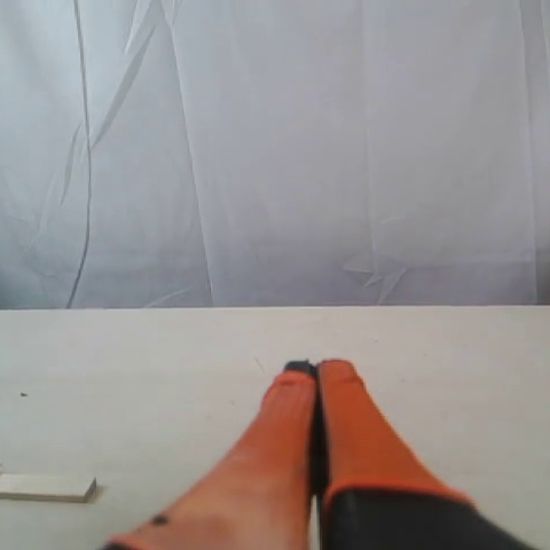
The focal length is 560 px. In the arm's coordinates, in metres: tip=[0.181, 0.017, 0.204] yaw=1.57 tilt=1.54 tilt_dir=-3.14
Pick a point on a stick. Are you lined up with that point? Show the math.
Stick: at (37, 489)
Spot straight below the gripper: below the picture
Offset right in the picture ~ -0.229 m
Offset up in the picture ~ 0.239 m
Picture right, in the arm's axes = (cos(yaw), sin(yaw)) = (cos(1.57), sin(1.57)) = (0.001, 1.000)
Picture up, in the arm's axes = (-sin(yaw), cos(yaw)) = (-1.000, 0.001)
Move = offset right * picture right + offset up * picture up = -0.229 * (0.001, 1.000) + 0.239 * (-1.000, 0.001) = (-0.239, -0.229) m
Goal = tip + move = (0.181, 0.017) + (-0.239, -0.229) = (-0.058, -0.212) m
Length of the move = sqrt((-0.239)**2 + (-0.229)**2) = 0.331 m
Lined up (within 0.02 m)? 0.331 >= 0.02, so no
